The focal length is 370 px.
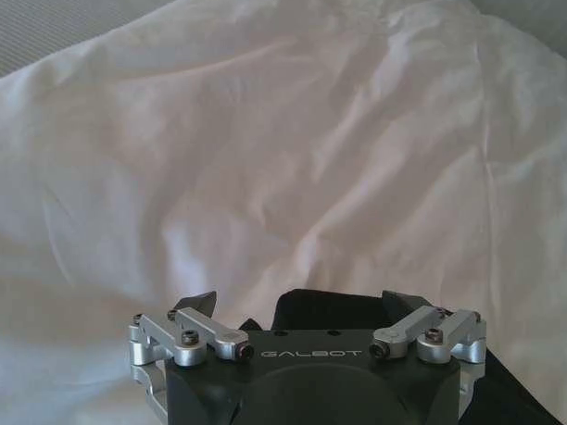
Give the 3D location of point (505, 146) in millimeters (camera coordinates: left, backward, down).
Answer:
(-339, -559, -101)

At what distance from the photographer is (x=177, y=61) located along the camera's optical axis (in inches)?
14.61

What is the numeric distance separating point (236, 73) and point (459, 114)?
1.187 feet

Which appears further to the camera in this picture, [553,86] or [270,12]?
[553,86]

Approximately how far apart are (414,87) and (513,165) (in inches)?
7.35

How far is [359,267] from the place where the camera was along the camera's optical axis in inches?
12.54

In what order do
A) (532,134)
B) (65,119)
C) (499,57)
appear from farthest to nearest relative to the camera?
(499,57) > (532,134) > (65,119)

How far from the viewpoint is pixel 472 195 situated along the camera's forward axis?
1.435ft

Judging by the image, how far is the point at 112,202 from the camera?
249 millimetres

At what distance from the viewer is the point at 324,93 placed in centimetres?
46.6

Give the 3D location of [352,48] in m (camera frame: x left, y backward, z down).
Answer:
(-0.110, -0.582, -0.261)

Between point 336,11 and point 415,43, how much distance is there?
16.2 cm

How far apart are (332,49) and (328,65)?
53 mm

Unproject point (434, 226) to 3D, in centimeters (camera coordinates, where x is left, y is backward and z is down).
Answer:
(-15.9, -38.4, 1.5)

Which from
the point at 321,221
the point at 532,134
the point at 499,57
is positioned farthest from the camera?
the point at 499,57

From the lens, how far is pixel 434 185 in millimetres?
429

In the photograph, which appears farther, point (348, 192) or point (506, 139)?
point (506, 139)

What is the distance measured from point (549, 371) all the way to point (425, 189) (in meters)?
0.206

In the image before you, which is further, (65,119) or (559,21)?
(559,21)

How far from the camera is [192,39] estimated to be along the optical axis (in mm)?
404

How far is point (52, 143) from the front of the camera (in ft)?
0.808

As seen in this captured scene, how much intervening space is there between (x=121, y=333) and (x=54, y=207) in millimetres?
89

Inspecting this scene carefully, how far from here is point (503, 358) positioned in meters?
0.309
